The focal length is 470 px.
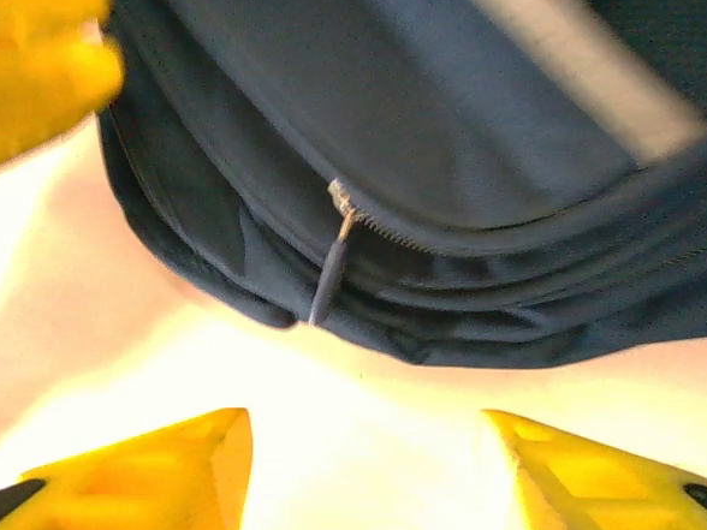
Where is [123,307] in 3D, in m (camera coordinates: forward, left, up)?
(0.264, 0.129, -0.024)

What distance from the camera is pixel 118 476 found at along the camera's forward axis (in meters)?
0.072

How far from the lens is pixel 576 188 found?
0.095m

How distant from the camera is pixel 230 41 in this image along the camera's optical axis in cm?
12.6

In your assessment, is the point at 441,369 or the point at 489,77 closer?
the point at 489,77

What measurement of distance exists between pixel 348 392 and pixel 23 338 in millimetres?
218

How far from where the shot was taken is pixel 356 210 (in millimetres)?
126

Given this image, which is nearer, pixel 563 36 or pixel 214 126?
pixel 563 36

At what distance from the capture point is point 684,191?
10.1cm

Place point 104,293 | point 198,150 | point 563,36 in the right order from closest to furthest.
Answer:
1. point 563,36
2. point 198,150
3. point 104,293

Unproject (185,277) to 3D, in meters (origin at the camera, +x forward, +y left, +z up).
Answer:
(0.193, 0.069, -0.005)

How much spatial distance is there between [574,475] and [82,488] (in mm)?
71

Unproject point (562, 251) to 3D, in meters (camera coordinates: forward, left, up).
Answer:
(0.117, -0.052, 0.003)

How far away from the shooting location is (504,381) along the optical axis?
0.189 meters

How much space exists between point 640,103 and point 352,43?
68mm

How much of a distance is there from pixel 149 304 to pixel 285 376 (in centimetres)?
9.1

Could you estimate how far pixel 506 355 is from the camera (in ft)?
0.464

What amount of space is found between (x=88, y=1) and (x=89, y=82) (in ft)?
0.166

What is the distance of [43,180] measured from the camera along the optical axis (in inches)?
11.49

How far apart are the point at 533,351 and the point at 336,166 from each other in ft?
0.259

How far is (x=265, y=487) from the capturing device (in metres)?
0.227

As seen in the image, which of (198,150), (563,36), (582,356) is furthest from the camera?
(198,150)
